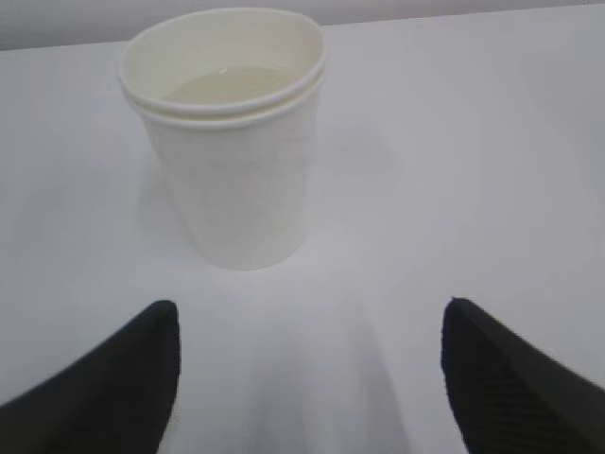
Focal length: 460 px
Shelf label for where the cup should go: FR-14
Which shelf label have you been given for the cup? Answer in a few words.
Shelf FR-14
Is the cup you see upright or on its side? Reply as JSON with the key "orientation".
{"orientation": "upright"}
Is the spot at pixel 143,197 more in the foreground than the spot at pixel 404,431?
no
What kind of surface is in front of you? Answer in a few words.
A plain white, flat surface
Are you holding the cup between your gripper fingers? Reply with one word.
No
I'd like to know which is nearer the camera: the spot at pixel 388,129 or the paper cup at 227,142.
the paper cup at 227,142
